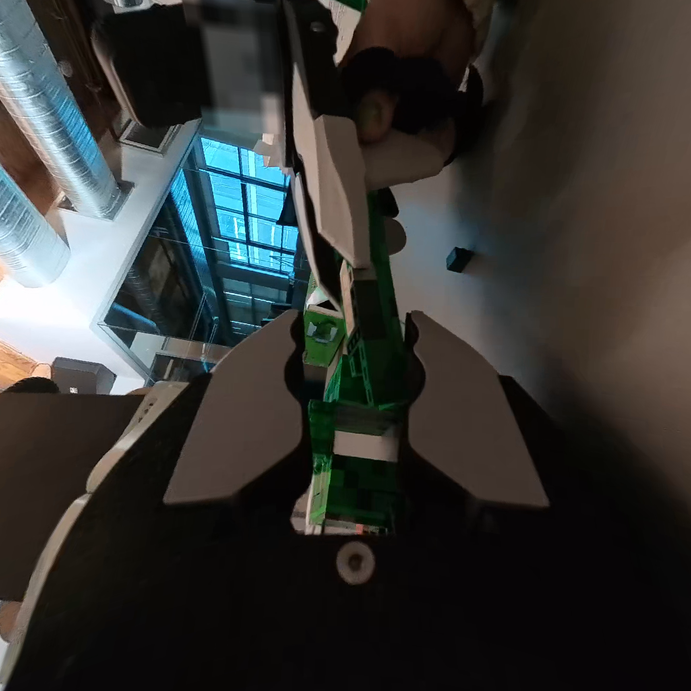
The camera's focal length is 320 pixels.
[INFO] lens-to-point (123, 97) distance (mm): 159
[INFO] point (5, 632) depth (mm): 397
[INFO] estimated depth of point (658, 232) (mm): 75
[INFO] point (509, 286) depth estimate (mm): 129
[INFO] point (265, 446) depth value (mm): 73
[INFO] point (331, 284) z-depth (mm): 160
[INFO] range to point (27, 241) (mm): 2338
